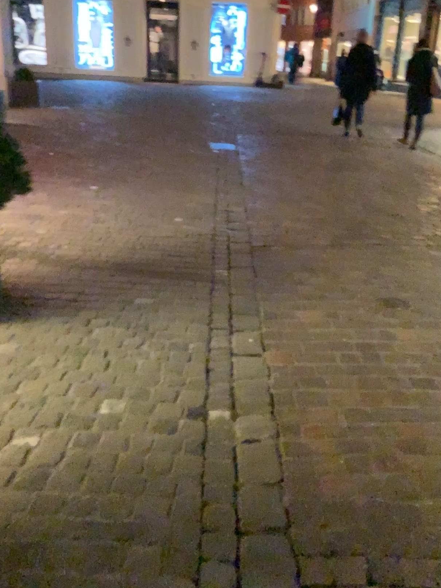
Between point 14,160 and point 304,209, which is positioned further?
point 304,209

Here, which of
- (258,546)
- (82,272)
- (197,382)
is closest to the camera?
(258,546)

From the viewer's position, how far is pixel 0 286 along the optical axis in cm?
320

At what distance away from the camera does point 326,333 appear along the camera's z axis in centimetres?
286

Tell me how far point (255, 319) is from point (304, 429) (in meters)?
0.93

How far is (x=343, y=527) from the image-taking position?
1.72m

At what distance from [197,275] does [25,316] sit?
1064 mm

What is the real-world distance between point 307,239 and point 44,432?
2.61 m

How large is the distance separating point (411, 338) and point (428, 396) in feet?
1.66

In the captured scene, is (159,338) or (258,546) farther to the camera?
(159,338)

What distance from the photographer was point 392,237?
168 inches

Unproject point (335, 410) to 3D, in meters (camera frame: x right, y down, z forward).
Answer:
(0.44, 0.45, 2.27)

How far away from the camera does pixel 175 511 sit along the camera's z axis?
1.77 metres

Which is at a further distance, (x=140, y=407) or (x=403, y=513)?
(x=140, y=407)

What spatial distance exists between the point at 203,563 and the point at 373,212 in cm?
382

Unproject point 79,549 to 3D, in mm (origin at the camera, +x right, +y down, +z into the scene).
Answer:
(-379, 689, 1623)

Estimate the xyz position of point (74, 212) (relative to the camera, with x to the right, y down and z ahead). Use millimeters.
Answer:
(-1141, -638, 4582)

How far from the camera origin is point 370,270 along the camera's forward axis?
365 centimetres

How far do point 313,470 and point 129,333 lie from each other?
3.96 feet

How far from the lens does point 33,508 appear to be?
1751 millimetres

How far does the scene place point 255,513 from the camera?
5.83ft

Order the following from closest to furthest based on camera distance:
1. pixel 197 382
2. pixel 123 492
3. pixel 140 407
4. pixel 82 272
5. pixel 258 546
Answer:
pixel 258 546 < pixel 123 492 < pixel 140 407 < pixel 197 382 < pixel 82 272

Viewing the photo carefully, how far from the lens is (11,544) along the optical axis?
1626mm
